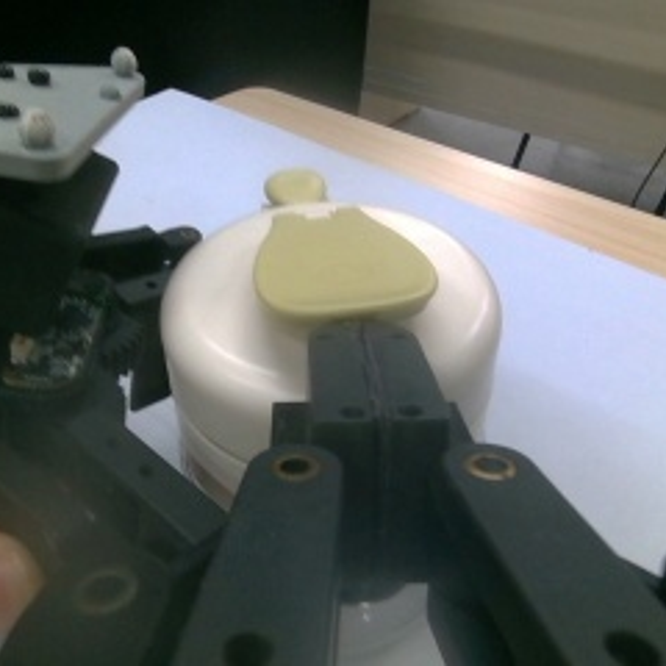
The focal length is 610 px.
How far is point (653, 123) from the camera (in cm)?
124.8
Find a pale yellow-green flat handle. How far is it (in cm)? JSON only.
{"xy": [342, 265], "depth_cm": 11.5}
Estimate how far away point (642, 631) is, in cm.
4.7
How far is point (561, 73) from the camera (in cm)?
130.8
